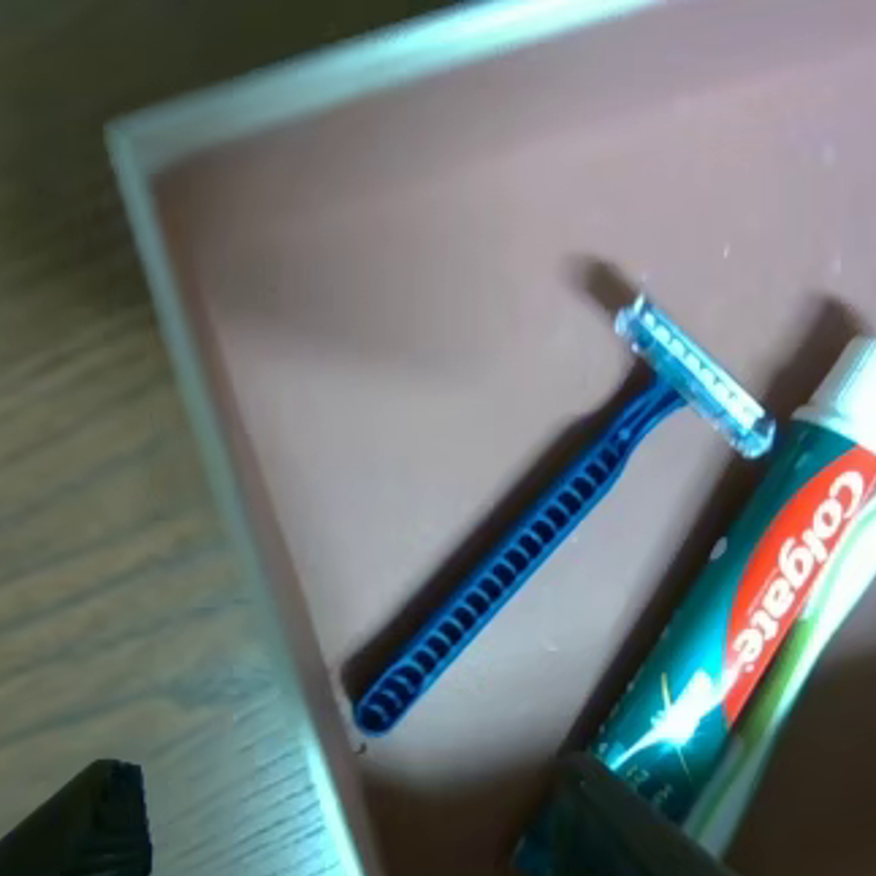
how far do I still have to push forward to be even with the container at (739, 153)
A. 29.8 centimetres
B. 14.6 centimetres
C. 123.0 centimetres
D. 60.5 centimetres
B.
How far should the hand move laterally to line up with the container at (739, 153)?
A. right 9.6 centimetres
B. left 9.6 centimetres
A.
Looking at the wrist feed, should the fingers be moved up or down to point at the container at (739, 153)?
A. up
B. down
A.
